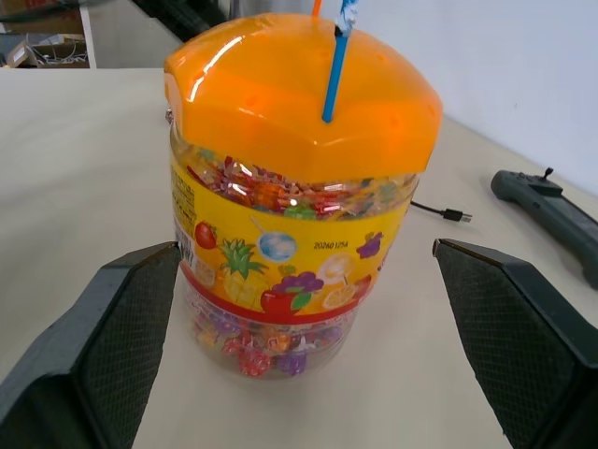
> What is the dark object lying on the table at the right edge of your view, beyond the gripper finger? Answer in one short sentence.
It is a long, dark grey device with a small knob or stick on top.
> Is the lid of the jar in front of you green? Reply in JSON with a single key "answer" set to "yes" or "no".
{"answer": "no"}
> Depth ordering question: the spot at pixel <190, 203> in front of the spot at pixel <554, 312> relative to the camera? Return a boolean.
false
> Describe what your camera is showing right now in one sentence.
A clear plastic jar with an orange lid and a yellow fruit-patterned label, filled with colorful wrapped candies, stands on a pale table between two dark gripper fingers.
> Tell me if the spot at pixel <392, 234> is nearer to the camera than 330 mm. Return a boolean.
true
